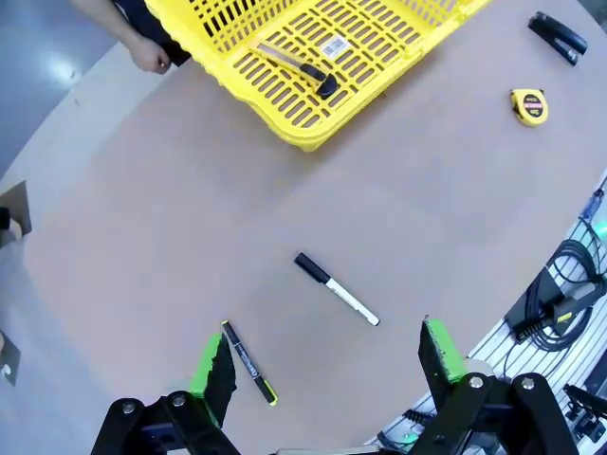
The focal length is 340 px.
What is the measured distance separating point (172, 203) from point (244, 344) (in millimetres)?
215

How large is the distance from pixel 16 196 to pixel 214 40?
67.28 inches

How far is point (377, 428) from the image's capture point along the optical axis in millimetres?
429

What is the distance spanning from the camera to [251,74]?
450 mm

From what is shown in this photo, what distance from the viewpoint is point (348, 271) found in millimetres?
439

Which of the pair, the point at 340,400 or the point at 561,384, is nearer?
the point at 340,400

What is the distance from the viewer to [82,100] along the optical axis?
4.564ft

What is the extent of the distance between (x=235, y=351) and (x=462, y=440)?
0.407 metres

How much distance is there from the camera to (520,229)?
43.6cm

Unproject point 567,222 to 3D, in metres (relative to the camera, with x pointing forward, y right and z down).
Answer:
(0.434, 0.425, -0.013)

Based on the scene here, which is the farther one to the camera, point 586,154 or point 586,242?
point 586,242

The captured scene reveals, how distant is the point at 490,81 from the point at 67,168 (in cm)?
170.3

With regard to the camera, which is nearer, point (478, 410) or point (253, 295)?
point (478, 410)

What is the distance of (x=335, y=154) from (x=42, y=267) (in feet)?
1.643

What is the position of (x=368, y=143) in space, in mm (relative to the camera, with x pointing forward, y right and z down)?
(445, 89, -116)

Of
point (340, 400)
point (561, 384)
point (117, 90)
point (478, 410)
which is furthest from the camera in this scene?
point (117, 90)

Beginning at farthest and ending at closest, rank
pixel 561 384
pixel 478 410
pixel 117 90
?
pixel 117 90 > pixel 561 384 > pixel 478 410

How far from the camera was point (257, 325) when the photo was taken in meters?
0.439

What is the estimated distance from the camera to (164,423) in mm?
88

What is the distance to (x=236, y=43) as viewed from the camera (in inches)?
16.91

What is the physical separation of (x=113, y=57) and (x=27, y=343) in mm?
1556

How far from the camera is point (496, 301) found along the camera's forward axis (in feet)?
1.419

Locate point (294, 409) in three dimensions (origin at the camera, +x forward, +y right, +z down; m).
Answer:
(0.433, -0.011, 0.249)
